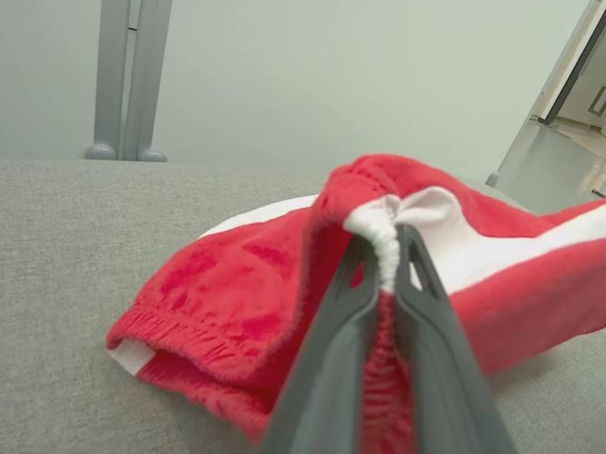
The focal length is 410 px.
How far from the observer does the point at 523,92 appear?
1004mm

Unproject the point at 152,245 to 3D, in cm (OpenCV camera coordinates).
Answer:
(-9.8, 1.2, 29.3)

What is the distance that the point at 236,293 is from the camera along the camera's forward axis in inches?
8.48

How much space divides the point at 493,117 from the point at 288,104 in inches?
22.99

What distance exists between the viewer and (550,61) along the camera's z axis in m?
0.961

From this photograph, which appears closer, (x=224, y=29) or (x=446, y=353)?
(x=446, y=353)

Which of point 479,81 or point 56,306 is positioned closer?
point 56,306

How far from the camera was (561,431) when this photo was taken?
0.827ft

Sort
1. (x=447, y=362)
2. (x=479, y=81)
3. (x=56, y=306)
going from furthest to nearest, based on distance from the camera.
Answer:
(x=479, y=81)
(x=56, y=306)
(x=447, y=362)

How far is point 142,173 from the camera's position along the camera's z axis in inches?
15.00

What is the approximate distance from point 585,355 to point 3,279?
0.417 meters

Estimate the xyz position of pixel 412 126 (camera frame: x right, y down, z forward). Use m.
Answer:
(0.248, -0.228, 0.904)

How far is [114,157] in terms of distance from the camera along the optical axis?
68.0 centimetres

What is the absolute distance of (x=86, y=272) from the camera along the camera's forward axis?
0.849ft

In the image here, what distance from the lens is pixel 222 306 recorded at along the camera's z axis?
0.211m

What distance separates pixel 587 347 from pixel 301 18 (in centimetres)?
60.9

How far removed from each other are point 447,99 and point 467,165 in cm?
24.3

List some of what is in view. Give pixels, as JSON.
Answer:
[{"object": "garment", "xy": [439, 264]}]
